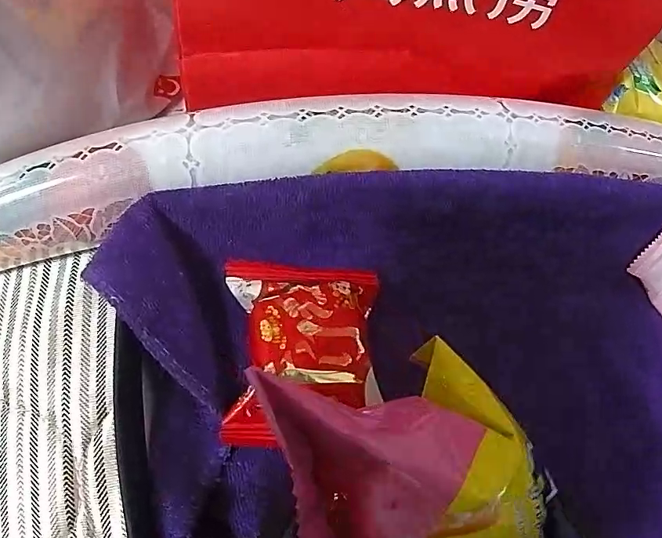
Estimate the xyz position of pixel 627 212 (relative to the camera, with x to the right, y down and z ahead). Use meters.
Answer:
(0.138, -0.033, 0.199)

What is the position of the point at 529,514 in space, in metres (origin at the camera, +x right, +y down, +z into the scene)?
(0.042, 0.052, 0.088)

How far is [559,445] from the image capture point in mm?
155

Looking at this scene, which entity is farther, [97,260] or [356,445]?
[97,260]

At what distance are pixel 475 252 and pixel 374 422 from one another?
0.381 feet

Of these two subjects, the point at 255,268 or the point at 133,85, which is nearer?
the point at 255,268

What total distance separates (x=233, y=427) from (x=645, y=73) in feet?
1.000

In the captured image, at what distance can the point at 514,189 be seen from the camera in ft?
0.618

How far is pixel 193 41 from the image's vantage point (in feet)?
0.620

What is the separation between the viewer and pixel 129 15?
204 millimetres

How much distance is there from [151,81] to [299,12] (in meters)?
0.095

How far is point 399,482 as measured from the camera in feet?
0.295

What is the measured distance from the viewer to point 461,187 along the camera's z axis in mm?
184

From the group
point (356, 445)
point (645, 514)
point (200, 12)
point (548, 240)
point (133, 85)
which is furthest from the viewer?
point (133, 85)

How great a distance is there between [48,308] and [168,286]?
2.84 inches

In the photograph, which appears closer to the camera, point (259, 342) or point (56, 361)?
point (259, 342)

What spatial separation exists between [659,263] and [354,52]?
0.171 metres

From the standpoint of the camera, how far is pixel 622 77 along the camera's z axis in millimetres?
238

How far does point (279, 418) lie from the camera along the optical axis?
0.333 feet

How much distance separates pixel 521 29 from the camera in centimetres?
19.0

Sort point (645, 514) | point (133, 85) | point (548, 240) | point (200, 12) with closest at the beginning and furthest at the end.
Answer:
point (645, 514) → point (200, 12) → point (548, 240) → point (133, 85)

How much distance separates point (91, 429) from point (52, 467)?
0.86 inches

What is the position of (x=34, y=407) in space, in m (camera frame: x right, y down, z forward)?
(-0.119, 0.045, 0.158)
